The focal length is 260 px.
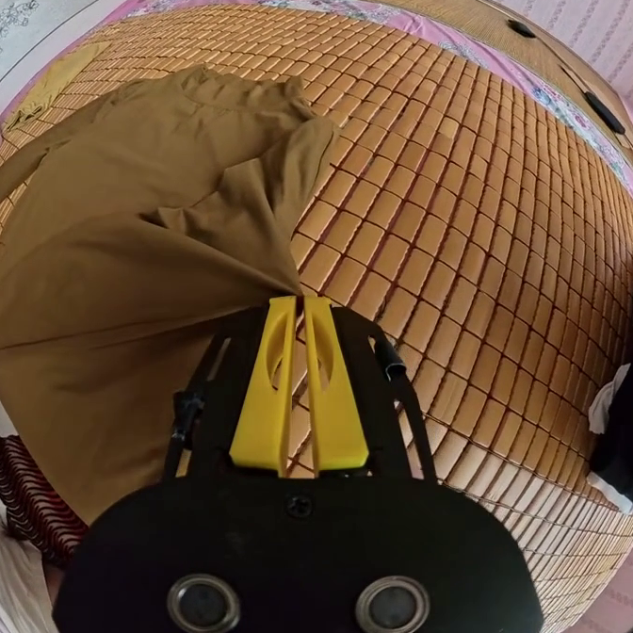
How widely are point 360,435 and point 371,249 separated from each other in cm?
15.7

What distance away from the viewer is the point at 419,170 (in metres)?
0.210

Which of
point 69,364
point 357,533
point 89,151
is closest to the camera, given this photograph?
point 357,533

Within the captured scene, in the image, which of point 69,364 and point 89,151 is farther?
point 89,151

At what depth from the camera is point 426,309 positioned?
0.187 m

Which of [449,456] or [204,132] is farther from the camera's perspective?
[204,132]

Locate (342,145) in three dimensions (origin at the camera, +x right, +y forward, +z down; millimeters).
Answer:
(26, 213, -157)

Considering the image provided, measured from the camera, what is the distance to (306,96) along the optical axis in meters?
0.226

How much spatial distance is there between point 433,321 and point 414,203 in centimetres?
10.0

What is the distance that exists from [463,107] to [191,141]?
0.318 metres

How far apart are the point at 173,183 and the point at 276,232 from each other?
0.394ft

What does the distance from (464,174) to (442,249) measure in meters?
0.094

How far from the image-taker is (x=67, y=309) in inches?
6.60

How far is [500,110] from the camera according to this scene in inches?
9.22

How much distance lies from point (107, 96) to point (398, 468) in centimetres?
52.7

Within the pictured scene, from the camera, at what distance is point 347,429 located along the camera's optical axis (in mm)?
67

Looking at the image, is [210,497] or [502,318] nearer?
[210,497]

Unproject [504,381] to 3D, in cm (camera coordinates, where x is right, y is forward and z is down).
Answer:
(15.1, 17.9, 5.3)

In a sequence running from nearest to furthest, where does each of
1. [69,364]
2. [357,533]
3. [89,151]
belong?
1. [357,533]
2. [69,364]
3. [89,151]

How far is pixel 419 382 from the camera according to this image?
0.178m

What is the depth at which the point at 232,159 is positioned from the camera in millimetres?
209

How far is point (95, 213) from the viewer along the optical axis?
0.194 meters

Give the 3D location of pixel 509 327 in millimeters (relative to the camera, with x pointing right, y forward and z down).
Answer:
(161, 188, 11)
